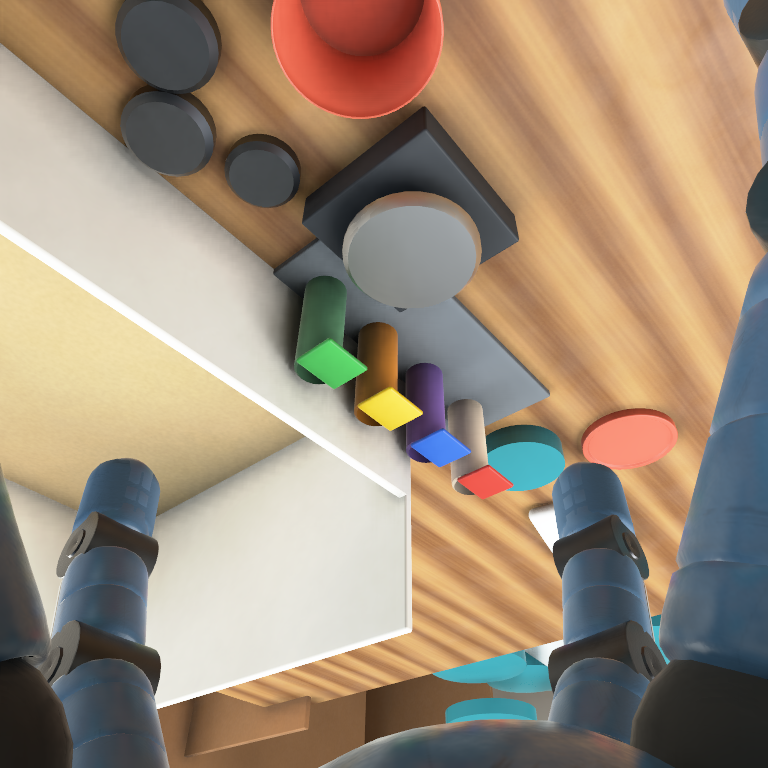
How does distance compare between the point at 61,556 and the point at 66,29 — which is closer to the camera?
the point at 61,556

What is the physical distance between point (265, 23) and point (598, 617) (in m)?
0.39

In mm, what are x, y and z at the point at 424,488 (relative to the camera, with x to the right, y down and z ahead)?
(47, 120, 778)

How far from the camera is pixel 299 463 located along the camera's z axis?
0.68 m

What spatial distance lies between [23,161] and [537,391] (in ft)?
1.48

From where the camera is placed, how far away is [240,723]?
1.44 meters

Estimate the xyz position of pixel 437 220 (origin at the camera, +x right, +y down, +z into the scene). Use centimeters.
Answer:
(3.4, -10.4, 42.9)

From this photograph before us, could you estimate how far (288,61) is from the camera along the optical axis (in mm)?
364

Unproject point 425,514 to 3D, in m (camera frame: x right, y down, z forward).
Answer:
(0.051, 0.159, 0.821)

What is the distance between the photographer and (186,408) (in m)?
0.66

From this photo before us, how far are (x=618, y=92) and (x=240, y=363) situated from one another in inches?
11.89

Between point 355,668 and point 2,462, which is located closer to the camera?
point 2,462

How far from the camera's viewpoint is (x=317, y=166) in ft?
1.55

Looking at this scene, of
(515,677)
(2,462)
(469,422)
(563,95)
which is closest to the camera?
(563,95)

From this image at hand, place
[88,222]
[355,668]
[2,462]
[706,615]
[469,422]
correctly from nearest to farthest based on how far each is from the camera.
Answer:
[706,615] < [88,222] < [469,422] < [2,462] < [355,668]

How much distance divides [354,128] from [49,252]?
20.7cm

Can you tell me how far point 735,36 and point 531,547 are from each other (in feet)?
2.08

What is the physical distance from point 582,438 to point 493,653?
620 millimetres

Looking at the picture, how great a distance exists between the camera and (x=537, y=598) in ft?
3.26

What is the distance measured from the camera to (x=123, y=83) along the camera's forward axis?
43.1cm

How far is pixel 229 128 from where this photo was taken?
0.45 metres

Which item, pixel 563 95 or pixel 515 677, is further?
pixel 515 677

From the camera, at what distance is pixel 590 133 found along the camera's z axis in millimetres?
451
